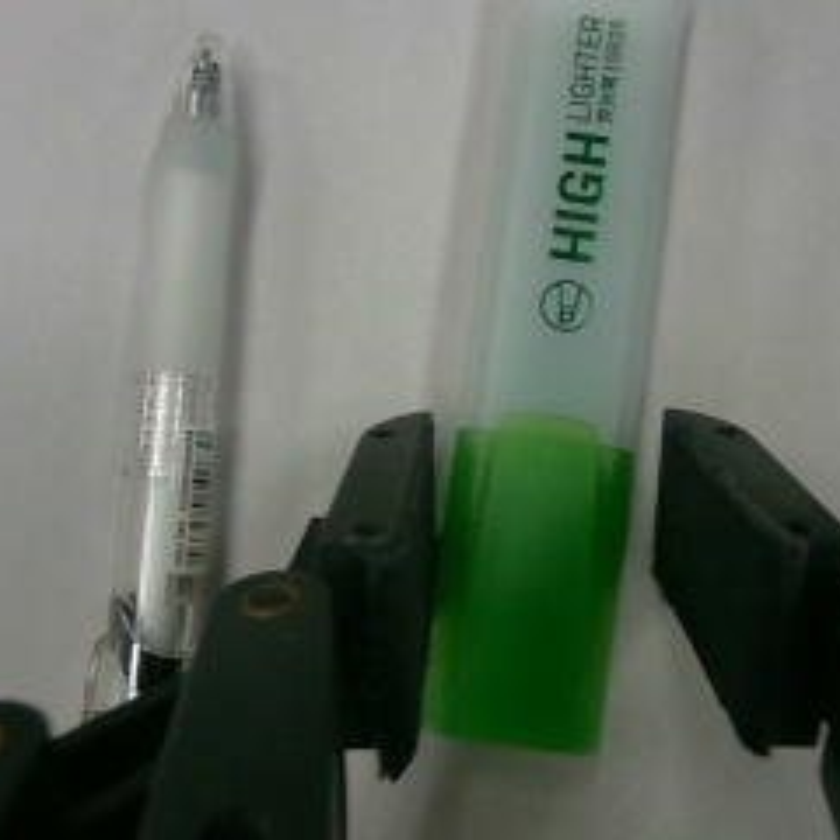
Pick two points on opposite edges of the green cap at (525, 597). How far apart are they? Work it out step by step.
Physical size: about 4.0 cm
Edge pixels: (507, 740), (549, 417)
Size in pixels = sqrt((549 - 507)^2 + (740 - 417)^2) = 326 px
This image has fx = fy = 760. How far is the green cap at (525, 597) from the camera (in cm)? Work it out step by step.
Distance = focal length * physical size / size in pixels = 760 * 4.0 / 326 = 9.3 cm
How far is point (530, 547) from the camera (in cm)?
8.8
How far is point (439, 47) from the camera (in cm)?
12.3
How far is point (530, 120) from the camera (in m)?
0.11
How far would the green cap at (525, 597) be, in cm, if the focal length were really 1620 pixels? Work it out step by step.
Distance = focal length * physical size / size in pixels = 1620 * 4.0 / 326 = 19.9 cm
